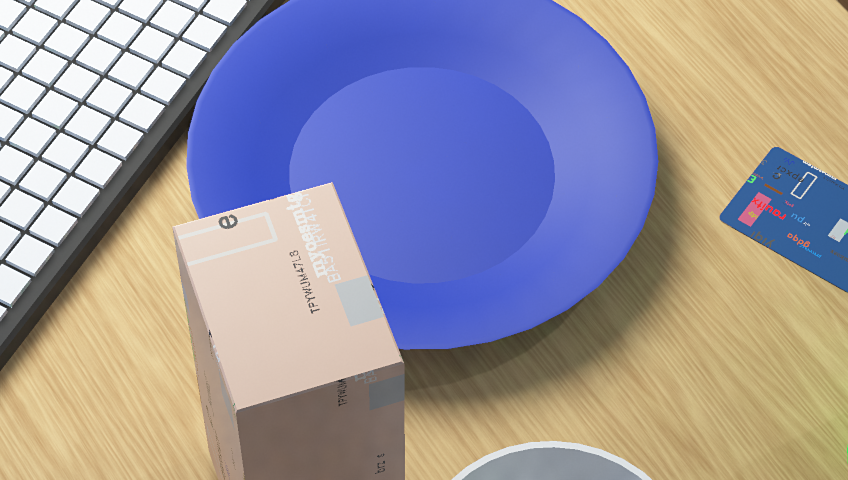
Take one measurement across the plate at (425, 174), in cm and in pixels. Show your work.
True size ≈ 22.1 cm
Edge pixels: (188, 174), (656, 174)
Apparent size = 656 - 188 = 468 px
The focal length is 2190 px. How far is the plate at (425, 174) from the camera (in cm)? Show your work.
Depth = focal length * true size / apparent size = 2190 * 22.1 / 468 = 103.4 cm
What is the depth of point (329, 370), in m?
0.793
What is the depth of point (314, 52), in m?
1.088
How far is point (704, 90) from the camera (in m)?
1.092
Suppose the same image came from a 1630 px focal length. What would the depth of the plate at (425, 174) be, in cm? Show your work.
Depth = focal length * true size / apparent size = 1630 * 22.1 / 468 = 77.0 cm
